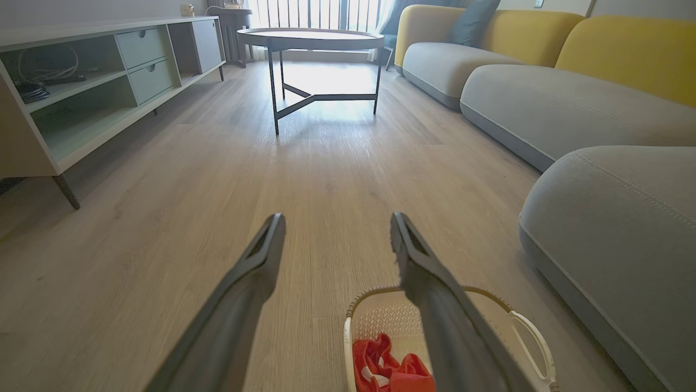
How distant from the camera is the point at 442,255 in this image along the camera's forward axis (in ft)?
2.523

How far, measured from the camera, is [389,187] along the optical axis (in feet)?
3.476

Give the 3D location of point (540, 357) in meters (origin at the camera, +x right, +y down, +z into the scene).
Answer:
(0.294, 0.256, 0.386)

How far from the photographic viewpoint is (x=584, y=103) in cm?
94.1

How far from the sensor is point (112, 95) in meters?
1.146

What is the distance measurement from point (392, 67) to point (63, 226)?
125.50 inches

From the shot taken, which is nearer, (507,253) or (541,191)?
(541,191)

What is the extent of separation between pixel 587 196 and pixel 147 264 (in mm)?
1072

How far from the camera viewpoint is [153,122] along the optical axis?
1.539m

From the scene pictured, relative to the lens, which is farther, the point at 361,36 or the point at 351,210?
the point at 361,36

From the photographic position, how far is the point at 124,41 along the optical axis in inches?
42.33

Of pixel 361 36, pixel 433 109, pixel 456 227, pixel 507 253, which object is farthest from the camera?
pixel 433 109

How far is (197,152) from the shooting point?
125.3cm

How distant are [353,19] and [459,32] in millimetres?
1512

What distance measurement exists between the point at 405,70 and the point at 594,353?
257.6cm

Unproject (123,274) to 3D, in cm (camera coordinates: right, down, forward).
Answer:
(-58.8, 22.8, 68.6)

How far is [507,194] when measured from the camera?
104.0cm

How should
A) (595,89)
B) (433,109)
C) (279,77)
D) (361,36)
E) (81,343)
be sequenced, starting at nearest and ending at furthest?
(81,343) < (595,89) < (361,36) < (433,109) < (279,77)

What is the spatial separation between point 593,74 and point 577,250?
142.1cm

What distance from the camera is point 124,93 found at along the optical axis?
1145mm

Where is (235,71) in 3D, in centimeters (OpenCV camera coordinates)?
(-113.2, -119.8, 272.3)

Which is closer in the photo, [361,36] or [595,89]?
[595,89]

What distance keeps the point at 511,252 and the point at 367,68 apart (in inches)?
109.13
